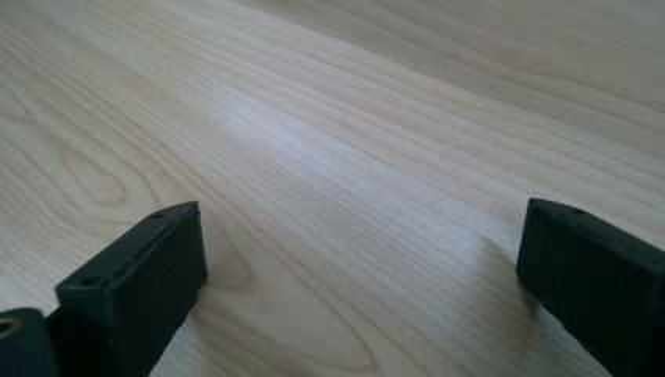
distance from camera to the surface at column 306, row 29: 14.7 cm
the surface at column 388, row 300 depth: 9.5 cm
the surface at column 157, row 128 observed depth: 12.2 cm
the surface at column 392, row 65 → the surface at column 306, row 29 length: 4.2 cm
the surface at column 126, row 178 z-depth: 11.3 cm
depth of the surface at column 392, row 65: 13.7 cm
